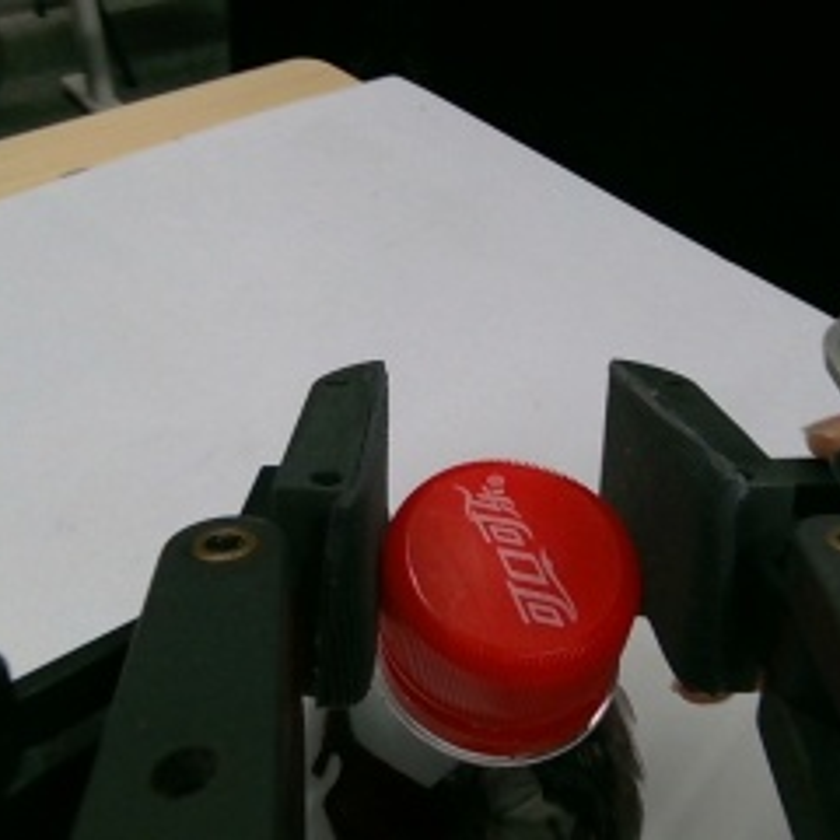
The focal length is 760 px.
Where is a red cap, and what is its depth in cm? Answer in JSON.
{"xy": [509, 596], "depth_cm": 8.2}
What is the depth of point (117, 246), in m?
0.410
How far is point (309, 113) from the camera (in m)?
0.534
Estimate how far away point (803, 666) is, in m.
0.072
